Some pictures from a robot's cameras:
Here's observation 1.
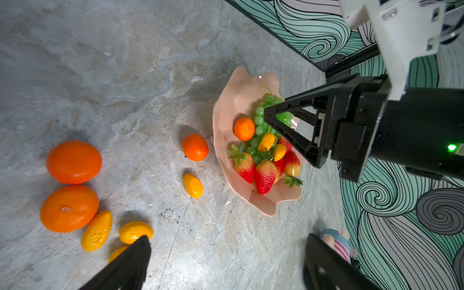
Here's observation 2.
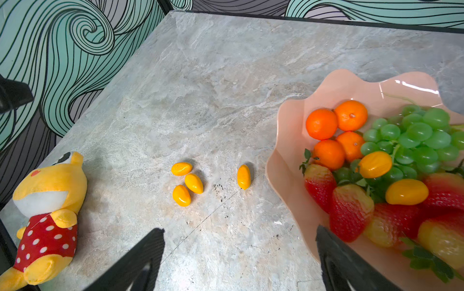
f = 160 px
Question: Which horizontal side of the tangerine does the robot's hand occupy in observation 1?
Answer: right

